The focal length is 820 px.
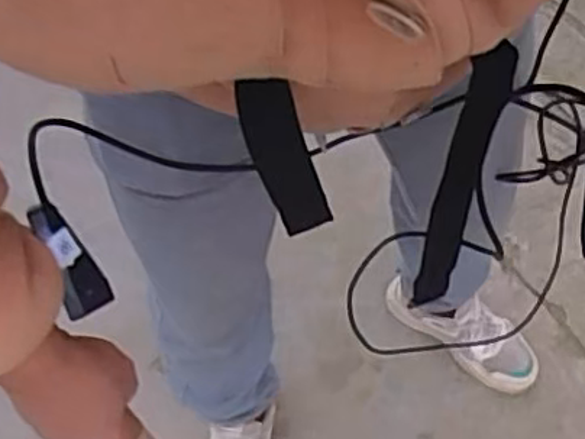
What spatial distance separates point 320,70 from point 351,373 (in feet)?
3.135

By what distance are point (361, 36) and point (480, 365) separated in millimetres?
948

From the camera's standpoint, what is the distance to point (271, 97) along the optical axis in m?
0.438

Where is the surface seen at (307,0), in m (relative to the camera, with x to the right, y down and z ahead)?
(0.005, -0.077, 0.288)

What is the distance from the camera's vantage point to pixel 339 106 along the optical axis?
490 mm

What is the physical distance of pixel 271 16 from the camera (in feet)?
0.937

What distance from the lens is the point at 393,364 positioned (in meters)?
1.224

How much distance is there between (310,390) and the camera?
48.22 inches

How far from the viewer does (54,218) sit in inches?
18.62

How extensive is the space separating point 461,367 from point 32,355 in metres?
0.856

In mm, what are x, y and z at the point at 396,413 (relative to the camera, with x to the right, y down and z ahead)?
(150, 282, 1198)

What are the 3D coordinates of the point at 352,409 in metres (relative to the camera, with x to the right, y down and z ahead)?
(0.088, 0.277, 1.203)

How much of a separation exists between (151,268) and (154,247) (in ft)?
0.095

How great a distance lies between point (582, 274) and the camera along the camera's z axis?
129.2 centimetres

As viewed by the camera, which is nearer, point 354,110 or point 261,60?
point 261,60

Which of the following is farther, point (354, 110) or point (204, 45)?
point (354, 110)

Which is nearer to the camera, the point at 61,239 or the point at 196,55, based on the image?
the point at 196,55

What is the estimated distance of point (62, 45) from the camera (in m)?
0.280

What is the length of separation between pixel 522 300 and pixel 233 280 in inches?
25.52

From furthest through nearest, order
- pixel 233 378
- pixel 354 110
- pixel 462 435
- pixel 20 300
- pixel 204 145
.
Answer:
1. pixel 462 435
2. pixel 233 378
3. pixel 204 145
4. pixel 354 110
5. pixel 20 300

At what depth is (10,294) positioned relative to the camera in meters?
0.431

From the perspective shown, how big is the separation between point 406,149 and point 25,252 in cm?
47.1

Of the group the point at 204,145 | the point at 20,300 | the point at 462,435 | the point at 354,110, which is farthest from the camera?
the point at 462,435
